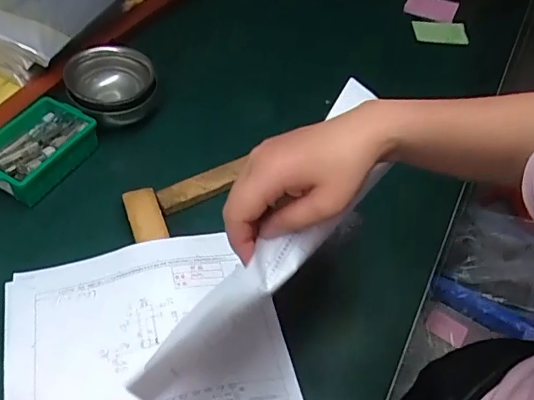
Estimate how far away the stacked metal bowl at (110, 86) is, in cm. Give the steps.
Opposite edges: (63, 81), (157, 81)
Physical span ≈ 14.0 cm
Apparent span = 157 - 63 = 94 px
Focal length ≈ 490 px
Depth = focal length · physical span / apparent span = 490 · 14.0 / 94 = 73.0 cm
